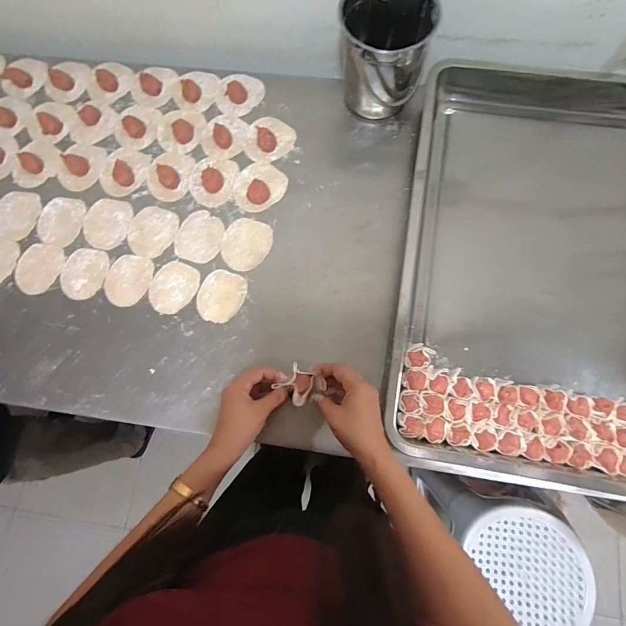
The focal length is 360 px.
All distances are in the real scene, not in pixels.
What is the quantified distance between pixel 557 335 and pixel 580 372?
0.181 feet

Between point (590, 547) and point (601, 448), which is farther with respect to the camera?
point (590, 547)

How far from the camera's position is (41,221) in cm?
57.0

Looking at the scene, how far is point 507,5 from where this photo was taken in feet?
1.742

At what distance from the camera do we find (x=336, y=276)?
0.538 m

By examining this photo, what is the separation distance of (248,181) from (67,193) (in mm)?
294

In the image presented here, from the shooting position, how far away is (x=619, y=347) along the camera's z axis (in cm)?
49.6

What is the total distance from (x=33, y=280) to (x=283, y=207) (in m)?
0.398

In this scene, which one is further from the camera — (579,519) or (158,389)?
(579,519)

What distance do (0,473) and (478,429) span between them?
0.952 m

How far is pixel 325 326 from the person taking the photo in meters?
0.515

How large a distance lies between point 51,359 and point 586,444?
0.726m

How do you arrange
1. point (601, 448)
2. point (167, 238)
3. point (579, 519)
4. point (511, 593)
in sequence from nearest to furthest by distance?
point (601, 448) < point (167, 238) < point (511, 593) < point (579, 519)

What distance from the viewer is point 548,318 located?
516 mm

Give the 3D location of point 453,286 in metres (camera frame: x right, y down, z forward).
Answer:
(0.208, -0.040, 0.532)

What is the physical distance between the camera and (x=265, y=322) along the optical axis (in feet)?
1.699

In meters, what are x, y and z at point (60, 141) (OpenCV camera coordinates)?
(-0.415, -0.281, 0.590)

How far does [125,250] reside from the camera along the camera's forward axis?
21.87 inches

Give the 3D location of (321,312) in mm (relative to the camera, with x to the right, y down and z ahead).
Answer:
(12, -1, 522)

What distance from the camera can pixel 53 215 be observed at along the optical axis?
0.572 meters

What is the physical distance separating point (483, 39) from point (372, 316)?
47.3 cm

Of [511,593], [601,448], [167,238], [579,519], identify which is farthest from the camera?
[579,519]

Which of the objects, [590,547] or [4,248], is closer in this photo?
[4,248]
